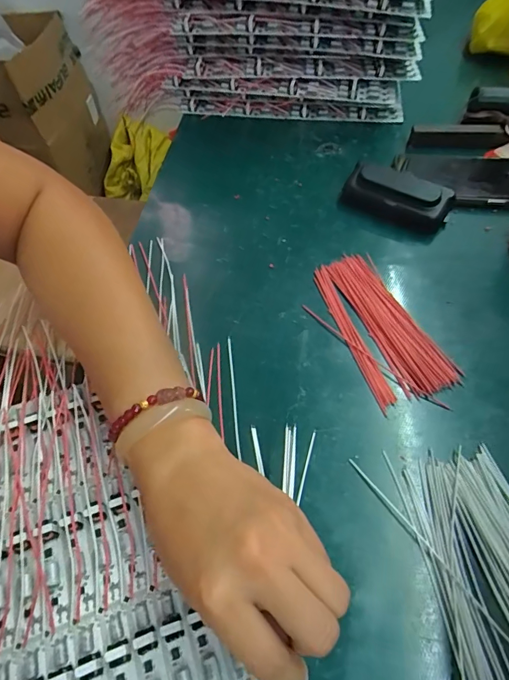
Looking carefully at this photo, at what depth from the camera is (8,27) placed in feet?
3.83

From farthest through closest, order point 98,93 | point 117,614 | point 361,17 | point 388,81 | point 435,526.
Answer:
1. point 98,93
2. point 388,81
3. point 361,17
4. point 435,526
5. point 117,614

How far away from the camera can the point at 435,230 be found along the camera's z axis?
0.41m

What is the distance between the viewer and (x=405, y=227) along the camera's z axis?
1.355 feet

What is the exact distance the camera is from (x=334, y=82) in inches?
19.99

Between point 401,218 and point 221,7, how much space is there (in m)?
0.33

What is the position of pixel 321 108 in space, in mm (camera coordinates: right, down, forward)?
(86, -298, 521)

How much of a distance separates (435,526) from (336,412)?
95 mm

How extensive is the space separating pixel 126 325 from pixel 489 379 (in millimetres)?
276

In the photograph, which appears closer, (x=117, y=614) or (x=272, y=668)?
(x=272, y=668)

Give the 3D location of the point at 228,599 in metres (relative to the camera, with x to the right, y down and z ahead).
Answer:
(-0.011, 0.110, 0.177)

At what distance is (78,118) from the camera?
131.1 cm

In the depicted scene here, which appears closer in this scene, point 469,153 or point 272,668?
point 272,668

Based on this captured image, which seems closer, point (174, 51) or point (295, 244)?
point (295, 244)

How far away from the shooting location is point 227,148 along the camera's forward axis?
20.03 inches

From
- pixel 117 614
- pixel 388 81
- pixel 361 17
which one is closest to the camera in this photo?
pixel 117 614

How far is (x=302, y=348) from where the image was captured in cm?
33.9

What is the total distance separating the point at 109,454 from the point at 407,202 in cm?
35.1

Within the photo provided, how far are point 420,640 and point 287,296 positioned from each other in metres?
0.26

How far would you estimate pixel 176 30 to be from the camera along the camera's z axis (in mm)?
487

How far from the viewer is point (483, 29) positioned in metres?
0.56

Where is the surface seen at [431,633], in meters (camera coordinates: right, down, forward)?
(0.099, 0.163, 0.232)

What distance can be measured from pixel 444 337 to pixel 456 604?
0.19 meters
